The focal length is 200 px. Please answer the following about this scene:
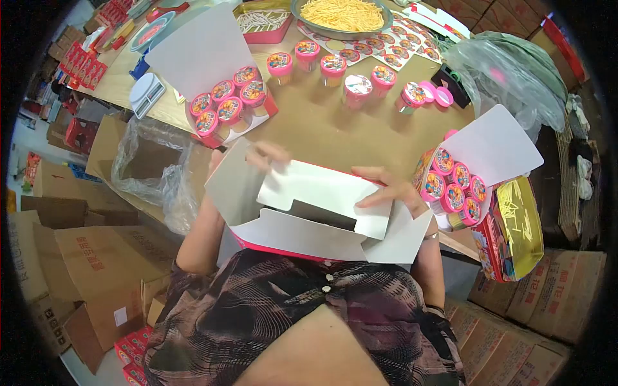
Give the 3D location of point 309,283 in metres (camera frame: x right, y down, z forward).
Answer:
(-0.003, 0.100, 0.215)

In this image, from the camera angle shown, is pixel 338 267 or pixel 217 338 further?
pixel 338 267

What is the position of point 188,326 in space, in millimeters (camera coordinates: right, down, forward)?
(-130, 136, 146)

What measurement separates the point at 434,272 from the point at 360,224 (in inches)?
6.61

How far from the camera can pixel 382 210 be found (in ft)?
0.930

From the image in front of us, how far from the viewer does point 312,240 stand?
24.6 centimetres

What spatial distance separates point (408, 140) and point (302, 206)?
0.361m

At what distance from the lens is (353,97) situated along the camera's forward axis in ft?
1.299

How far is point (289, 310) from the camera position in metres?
0.178

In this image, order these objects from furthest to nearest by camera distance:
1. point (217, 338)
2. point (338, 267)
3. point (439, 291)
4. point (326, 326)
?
point (439, 291) > point (338, 267) > point (326, 326) > point (217, 338)

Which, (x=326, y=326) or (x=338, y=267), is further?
(x=338, y=267)

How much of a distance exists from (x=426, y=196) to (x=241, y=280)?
36.4 centimetres

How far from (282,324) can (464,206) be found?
0.432 meters

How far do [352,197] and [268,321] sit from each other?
20.2cm

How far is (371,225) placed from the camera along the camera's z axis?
282 millimetres

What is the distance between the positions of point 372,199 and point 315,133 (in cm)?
24.1

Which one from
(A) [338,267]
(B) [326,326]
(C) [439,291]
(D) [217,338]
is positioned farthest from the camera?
(C) [439,291]

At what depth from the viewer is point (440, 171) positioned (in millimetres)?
364

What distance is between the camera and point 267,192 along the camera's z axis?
0.868 feet

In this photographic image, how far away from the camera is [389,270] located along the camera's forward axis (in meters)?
0.223

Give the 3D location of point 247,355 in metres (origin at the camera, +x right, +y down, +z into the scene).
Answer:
(-0.056, 0.137, 0.124)

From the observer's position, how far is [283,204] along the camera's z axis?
262 mm
